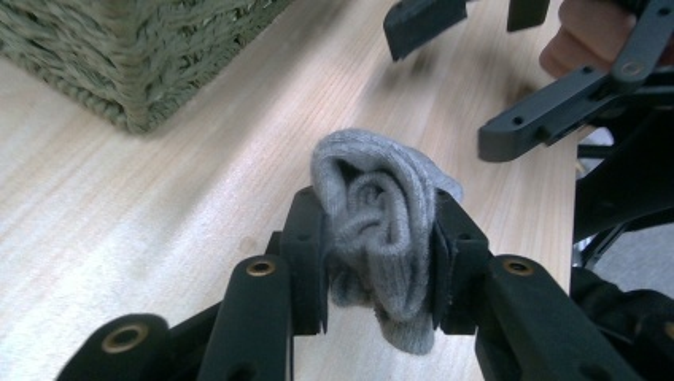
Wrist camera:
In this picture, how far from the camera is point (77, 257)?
100 millimeters
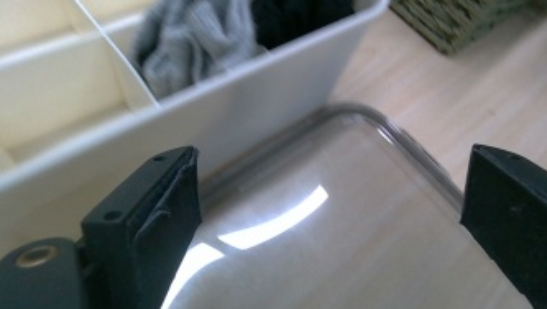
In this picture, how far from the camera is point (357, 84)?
231 millimeters
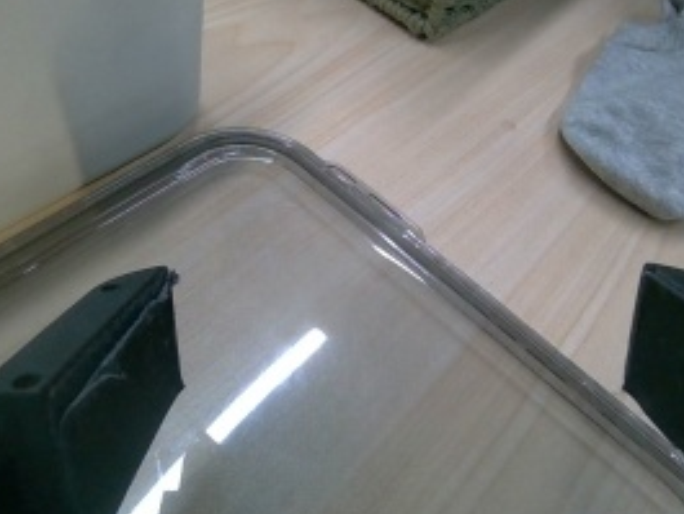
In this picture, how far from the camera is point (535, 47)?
254 millimeters
